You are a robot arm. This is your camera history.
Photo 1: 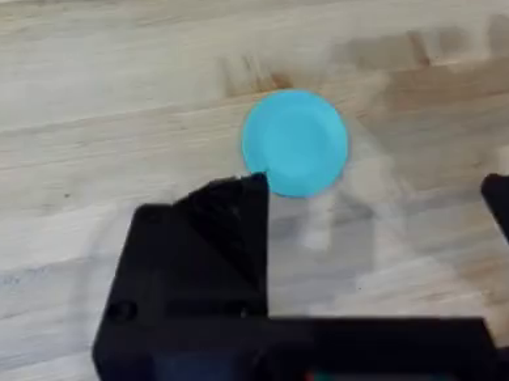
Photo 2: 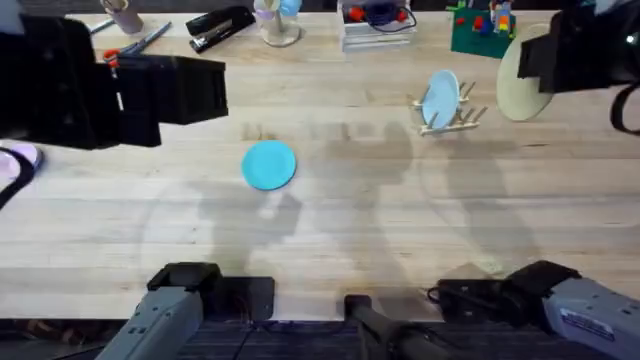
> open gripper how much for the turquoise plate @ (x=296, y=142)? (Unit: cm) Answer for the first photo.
11.5
